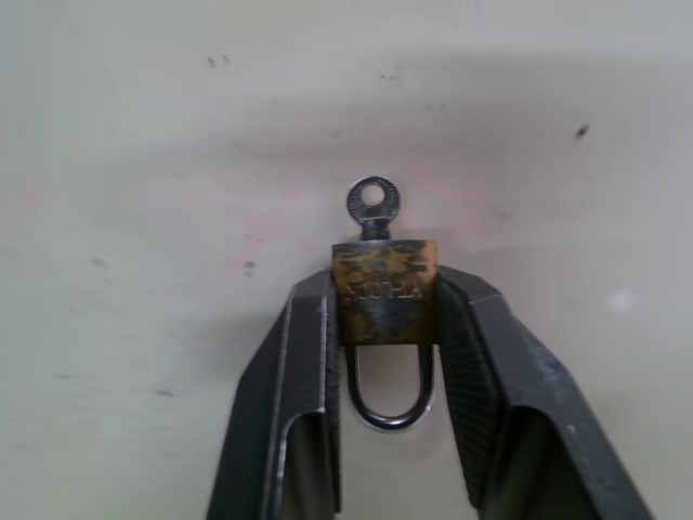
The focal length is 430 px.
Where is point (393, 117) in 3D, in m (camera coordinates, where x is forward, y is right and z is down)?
(0.111, 0.014, -0.037)

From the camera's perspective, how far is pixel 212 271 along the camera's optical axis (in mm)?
105

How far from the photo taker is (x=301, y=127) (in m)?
0.110

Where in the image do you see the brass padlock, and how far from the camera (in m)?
(387, 293), 0.090 m

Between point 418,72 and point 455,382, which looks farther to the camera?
point 418,72

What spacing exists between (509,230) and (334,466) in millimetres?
72

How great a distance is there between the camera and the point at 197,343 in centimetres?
10.2

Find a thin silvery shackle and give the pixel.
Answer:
(390, 406)

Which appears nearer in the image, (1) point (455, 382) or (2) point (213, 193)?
(1) point (455, 382)

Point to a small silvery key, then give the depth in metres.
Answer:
(373, 207), 0.102 metres

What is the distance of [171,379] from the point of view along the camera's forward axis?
10.0 cm

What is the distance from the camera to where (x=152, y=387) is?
0.326 ft

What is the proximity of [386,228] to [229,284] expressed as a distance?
1.59 inches

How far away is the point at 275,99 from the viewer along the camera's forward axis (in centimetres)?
11.1

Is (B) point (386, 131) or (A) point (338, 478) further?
(B) point (386, 131)

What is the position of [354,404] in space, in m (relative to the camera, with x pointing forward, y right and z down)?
(0.091, 0.003, 0.031)

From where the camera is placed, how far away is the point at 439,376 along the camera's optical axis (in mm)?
97

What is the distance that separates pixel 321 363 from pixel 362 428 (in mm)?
37

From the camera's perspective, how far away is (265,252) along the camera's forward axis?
106 mm

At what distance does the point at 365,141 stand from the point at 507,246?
1.76 inches
